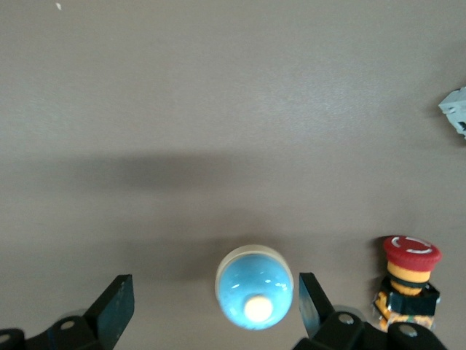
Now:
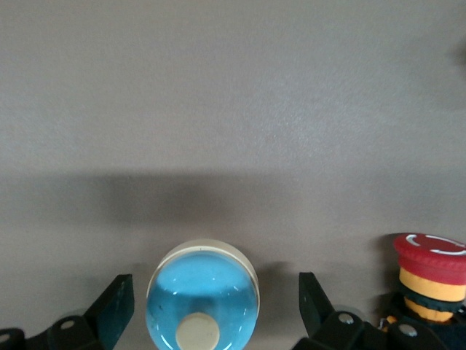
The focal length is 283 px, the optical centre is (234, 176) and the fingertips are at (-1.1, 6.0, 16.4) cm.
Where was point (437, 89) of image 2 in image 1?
[415, 135]
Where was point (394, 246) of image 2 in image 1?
[383, 247]
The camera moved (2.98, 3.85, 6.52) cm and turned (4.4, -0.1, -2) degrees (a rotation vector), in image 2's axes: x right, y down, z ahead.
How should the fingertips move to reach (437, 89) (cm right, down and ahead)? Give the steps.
Same point in image 1: (415, 135)
Lens distortion: small
With the camera's turn undone = (415, 135) rotated by (-4.4, 0.1, 2) degrees = (415, 163)
Parallax in y = 163 - 89 = 74 px
Pixels from centre = 163 - 176 = -13 px
Depth = (focal length * move down - pixels from centre * move ahead) / parallax = (283 * 3.85 - (-13) * 6.52) / 74 = (1089.55 - (-84.76)) / 74 = 1174.31 / 74 = 15.9 cm
Right of the camera ≈ 11.6 cm
Down from the camera ≈ -4.9 cm
From the fingertips = (right, down, depth) - fingertips = (11.6, -4.9, 15.9) - (-1.1, 6.0, 16.4) = (12.7, -10.9, -0.5) cm
Between the fingers? no
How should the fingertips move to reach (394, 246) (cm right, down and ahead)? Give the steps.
Same point in image 1: (383, 247)
Lens distortion: small
With the camera's turn undone = (383, 247) rotated by (-4.4, 0.1, 2) degrees = (384, 276)
Parallax in y = 276 - 246 = 30 px
Pixels from centre = 276 - 176 = 100 px
Depth = (focal length * move down - pixels from centre * move ahead) / parallax = (283 * 3.85 - 100 * 6.52) / 30 = (1089.55 - 652) / 30 = 437.55 / 30 = 14.6 cm
Right of the camera = (x - centre x) * depth / focal length = (394 - 234) * 14.6 / 283 = 8.3 cm
Down from the camera = (y - centre y) * depth / focal length = (246 - 176) * 14.6 / 283 = 3.6 cm
From the fingertips = (right, down, depth) - fingertips = (8.3, 3.6, 14.6) - (-1.1, 6.0, 16.4) = (9.4, -2.4, -1.8) cm
Between the fingers? no
